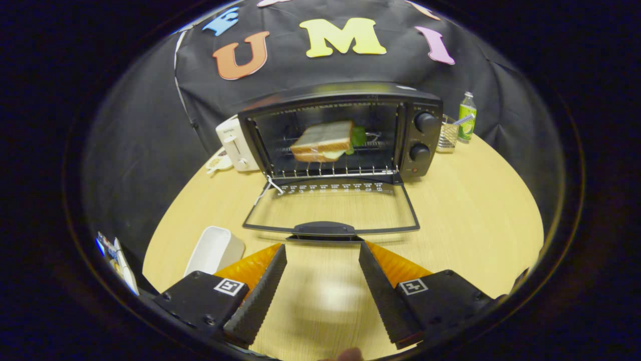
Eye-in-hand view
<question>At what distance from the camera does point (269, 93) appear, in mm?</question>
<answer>586</answer>
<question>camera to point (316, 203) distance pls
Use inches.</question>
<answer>12.1</answer>
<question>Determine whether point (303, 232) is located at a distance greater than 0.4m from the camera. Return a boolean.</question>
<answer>false</answer>
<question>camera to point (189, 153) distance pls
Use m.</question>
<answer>0.671</answer>
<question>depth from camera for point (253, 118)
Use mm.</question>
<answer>226</answer>
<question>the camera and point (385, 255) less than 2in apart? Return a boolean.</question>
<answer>false</answer>
